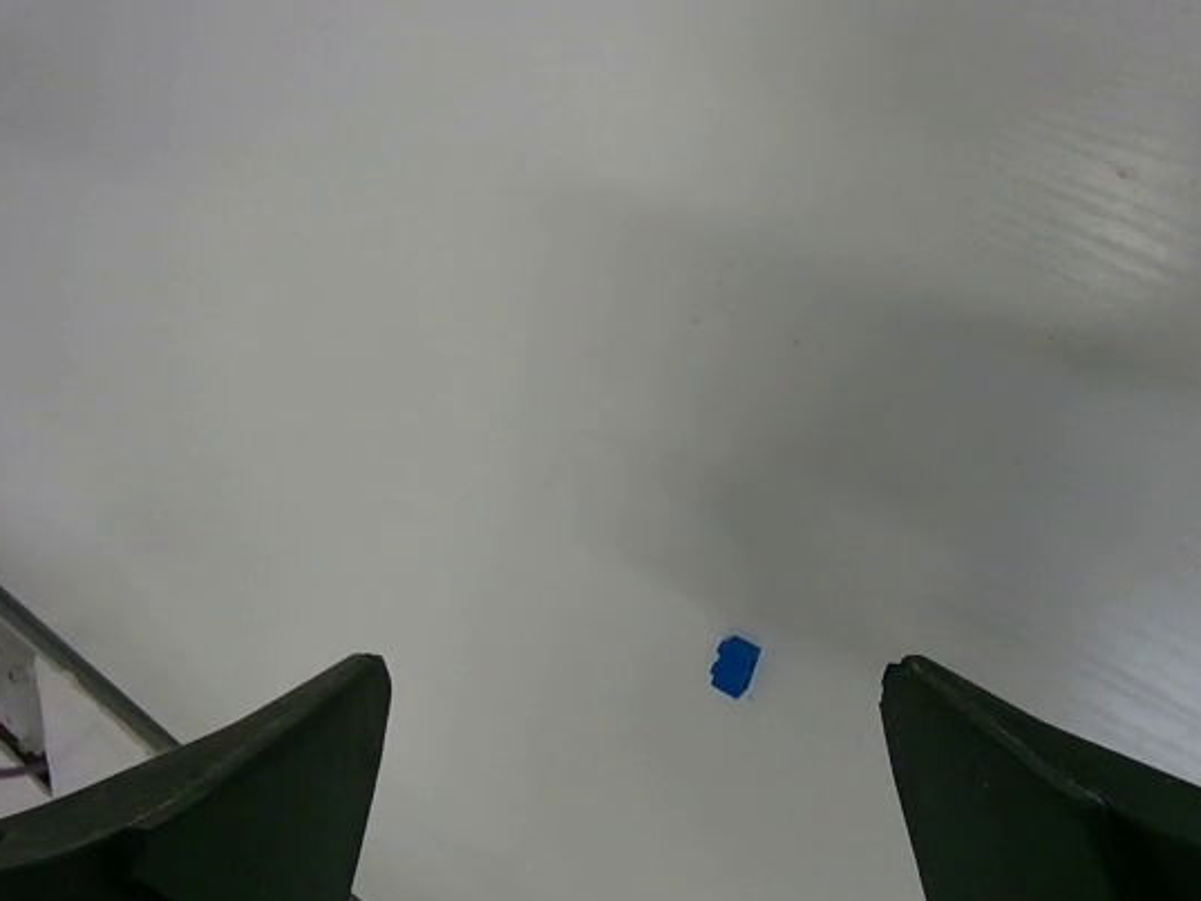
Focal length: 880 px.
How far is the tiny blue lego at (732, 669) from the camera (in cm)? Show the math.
True span ≈ 1.8 cm
Edge pixels: (725, 693), (743, 638)
Apparent span = √((743 − 725)² + (693 − 638)²) = 58 px
Distance from the camera = focal length × true span / apparent span = 880 × 1.8 / 58 = 27.3 cm
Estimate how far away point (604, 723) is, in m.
0.308
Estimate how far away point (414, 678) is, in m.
0.355
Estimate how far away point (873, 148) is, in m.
0.204
